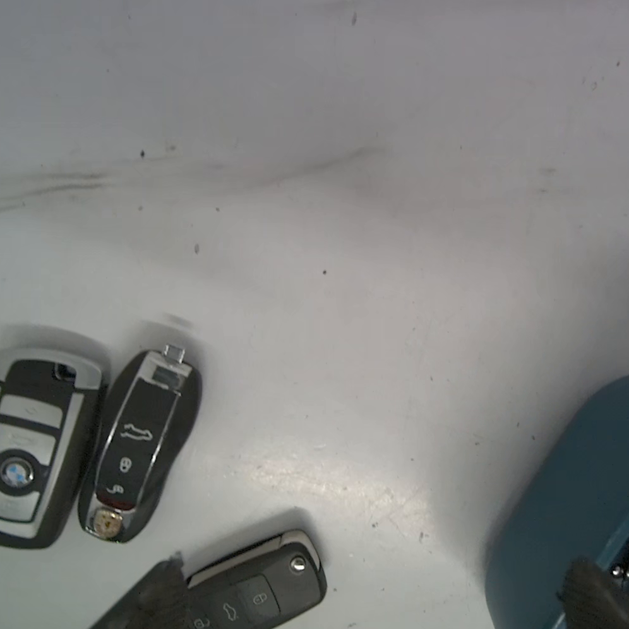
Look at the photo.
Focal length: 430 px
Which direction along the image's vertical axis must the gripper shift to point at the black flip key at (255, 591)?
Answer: down
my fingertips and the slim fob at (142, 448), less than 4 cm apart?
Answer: no
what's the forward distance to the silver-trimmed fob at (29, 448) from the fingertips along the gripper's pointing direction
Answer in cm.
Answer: roughly 6.0 cm
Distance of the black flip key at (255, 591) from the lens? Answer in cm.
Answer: roughly 18.2 cm
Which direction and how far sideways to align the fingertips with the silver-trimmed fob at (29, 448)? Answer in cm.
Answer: 12.2 cm left
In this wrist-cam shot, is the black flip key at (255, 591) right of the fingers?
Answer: no
